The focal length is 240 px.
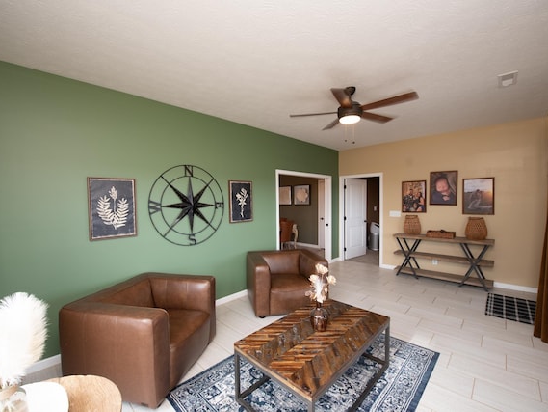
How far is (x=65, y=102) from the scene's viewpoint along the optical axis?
2219 millimetres

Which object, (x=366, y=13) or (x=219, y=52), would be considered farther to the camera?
(x=219, y=52)

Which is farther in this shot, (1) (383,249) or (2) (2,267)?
(1) (383,249)

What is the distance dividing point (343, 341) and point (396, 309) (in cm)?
188

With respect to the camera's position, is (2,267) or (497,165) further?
(497,165)

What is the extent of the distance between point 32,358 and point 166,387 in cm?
128

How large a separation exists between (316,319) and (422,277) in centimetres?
356

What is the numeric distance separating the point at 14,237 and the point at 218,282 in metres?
2.14

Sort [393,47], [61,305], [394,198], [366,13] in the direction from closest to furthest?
[366,13], [393,47], [61,305], [394,198]

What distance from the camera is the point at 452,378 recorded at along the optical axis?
2.00m

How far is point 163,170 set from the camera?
288cm

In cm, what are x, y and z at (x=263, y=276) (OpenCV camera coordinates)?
(-13, 86, 298)

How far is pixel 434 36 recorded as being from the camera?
1738 millimetres

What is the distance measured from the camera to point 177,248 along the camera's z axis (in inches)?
119

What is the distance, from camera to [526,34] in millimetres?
1733

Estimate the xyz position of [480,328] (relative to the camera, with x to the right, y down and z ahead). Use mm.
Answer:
(2307, 1372, 2751)

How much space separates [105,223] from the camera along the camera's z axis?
8.02ft

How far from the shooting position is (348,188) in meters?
5.82

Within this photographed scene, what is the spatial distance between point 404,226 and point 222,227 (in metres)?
3.48

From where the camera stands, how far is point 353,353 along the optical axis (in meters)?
1.65

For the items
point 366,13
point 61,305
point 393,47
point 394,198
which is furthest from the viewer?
point 394,198

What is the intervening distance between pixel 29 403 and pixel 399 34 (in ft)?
8.95

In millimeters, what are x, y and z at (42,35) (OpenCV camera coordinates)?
(-1604, -1181, 1666)
